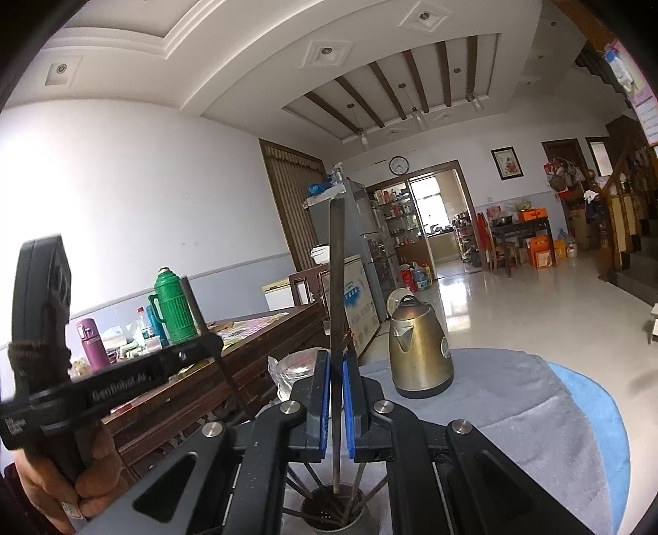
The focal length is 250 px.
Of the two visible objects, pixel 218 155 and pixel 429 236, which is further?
pixel 429 236

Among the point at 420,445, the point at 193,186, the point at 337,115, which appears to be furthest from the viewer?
the point at 337,115

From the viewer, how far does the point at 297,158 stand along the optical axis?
3.25m

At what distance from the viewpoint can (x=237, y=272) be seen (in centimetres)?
200.2

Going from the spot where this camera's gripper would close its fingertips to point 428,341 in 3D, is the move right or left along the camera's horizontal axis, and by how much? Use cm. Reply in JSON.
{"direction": "right", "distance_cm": 20.9}

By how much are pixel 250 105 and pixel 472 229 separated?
13.290 ft

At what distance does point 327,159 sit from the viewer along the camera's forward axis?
402.9 cm

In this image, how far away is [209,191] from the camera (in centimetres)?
184.8

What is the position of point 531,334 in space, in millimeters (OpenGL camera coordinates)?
(1541, -341, -1499)

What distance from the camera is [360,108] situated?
108.63 inches

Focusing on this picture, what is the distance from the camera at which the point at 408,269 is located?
4131 mm

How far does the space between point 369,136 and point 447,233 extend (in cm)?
233.4

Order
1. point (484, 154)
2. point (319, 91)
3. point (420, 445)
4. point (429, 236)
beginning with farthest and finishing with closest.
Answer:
1. point (429, 236)
2. point (484, 154)
3. point (319, 91)
4. point (420, 445)

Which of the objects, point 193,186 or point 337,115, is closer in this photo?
point 193,186

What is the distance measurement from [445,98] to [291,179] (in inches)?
102.61

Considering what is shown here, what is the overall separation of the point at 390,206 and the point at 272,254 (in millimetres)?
2890

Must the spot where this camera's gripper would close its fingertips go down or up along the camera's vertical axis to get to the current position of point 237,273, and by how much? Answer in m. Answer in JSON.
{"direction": "up", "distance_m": 0.181}

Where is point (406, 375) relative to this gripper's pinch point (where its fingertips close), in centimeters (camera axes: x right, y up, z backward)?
(16.9, -15.8, -41.3)

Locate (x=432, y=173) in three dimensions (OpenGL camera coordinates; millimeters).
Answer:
(1781, 2088, -3948)

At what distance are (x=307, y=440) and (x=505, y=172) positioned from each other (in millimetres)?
4881

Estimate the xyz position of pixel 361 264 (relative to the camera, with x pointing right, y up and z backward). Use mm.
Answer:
(321, 287, -2785)

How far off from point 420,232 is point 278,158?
2841mm

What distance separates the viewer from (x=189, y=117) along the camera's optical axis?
166.3 cm

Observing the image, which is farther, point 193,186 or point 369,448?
point 193,186

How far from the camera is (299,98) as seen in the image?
2.20 metres

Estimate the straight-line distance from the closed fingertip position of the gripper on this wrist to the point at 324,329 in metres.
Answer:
0.99

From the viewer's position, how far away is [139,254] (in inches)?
49.46
